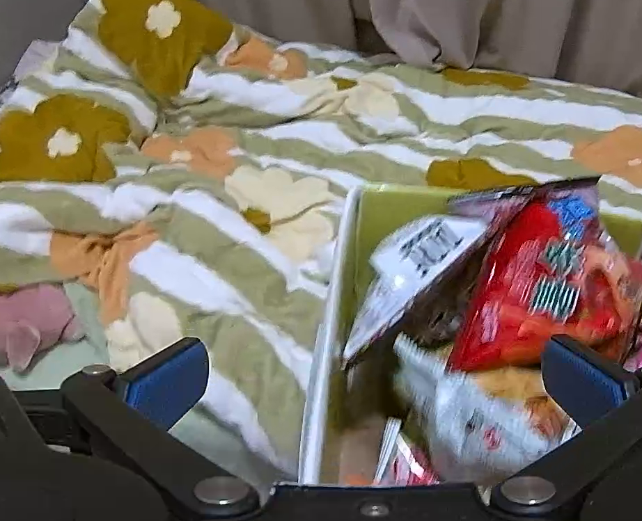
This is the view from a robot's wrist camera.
**How much further from the lens than pixel <266, 238> is pixel <498, 110>? (in mm) No need to be exact.**
291

**what is distance between pixel <487, 284> and pixel <404, 209>
(in mm) No need to be exact.**
125

**What depth does the camera see pixel <487, 284> at? (in mm) No need to be exact.**
250

**How far into the scene is pixel <183, 225>, counting from the camera? (in mm) No need to be exact.**
721

**need distance pixel <498, 110> to pixel <273, 41>
(in mm) No need to be exact.**
631

**Check whether the distance from the camera to pixel <348, 334> exceeds 500 mm. Return a boolean.**
False

**What distance separates pixel <404, 209> from the camera? (in mm) No need to be exact.**
363

